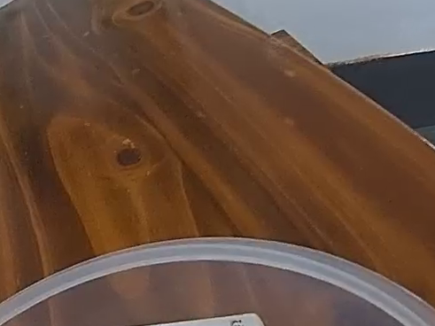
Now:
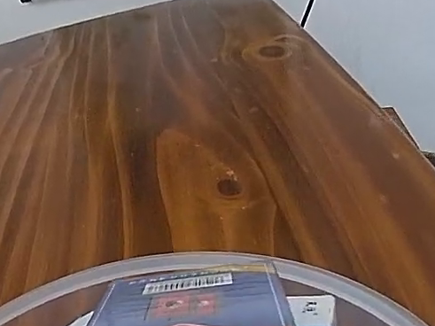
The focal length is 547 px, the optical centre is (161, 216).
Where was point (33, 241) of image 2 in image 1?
out of view
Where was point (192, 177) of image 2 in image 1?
[90, 157]
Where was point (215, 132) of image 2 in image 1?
[103, 104]
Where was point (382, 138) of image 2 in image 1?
[276, 63]
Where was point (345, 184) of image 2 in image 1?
[245, 118]
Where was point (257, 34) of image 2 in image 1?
out of view
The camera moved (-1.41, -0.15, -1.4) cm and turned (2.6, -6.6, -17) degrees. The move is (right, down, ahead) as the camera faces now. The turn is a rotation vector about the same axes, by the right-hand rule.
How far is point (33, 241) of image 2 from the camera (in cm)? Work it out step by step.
Same point in image 1: out of view, so can't triangulate
Estimated depth ≈ 31.1 cm
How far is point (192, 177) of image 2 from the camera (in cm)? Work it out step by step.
Same point in image 1: (90, 157)
Lens distortion: small
Corrected for the turn = (90, 157) rotated by (-2.6, 6.6, 17) degrees = (169, 173)
Disparity in x = 169 − 192 = -23 px
Pixels from centre = 169 − 161 = 8 px
Depth = (focal length × move right − pixels from centre × move ahead) ÷ disparity = (547 × (-1.41) − 8 × (-1.4)) ÷ (-23) = (-771.27 − (-11.2)) ÷ (-23) = -760.07 ÷ (-23) = 33.0 cm
